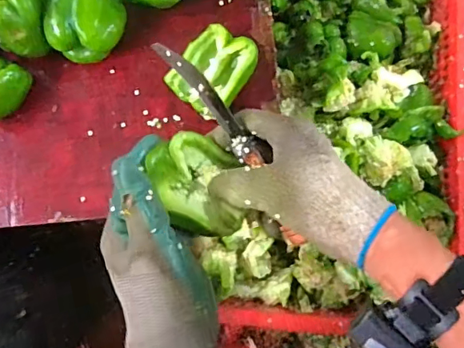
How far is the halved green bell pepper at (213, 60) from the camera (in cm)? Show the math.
Edges: (252, 39), (196, 112)
Actual size ≈ 9.1 cm
Size in the image = √((252 − 196)² + (112 − 39)²) = 92 px
Focal length ≈ 490 px
Distance from the camera = focal length × actual size ÷ size in the image = 490 × 9.1 ÷ 92 = 48.5 cm
